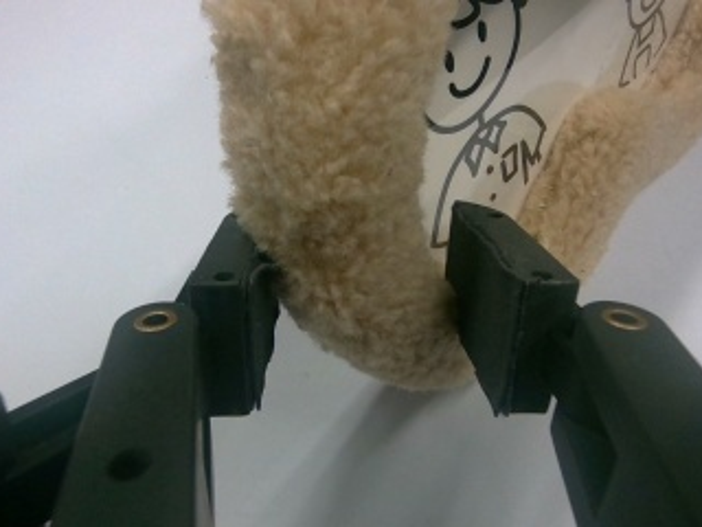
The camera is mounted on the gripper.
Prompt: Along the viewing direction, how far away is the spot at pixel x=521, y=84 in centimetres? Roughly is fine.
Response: About 11 centimetres.

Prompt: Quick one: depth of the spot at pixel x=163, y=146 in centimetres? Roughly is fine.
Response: About 21 centimetres.

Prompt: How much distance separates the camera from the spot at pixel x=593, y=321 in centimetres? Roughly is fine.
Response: About 8 centimetres.

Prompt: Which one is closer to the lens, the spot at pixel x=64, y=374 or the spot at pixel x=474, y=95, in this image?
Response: The spot at pixel x=474, y=95.

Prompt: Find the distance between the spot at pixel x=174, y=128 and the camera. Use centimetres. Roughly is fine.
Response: About 21 centimetres.

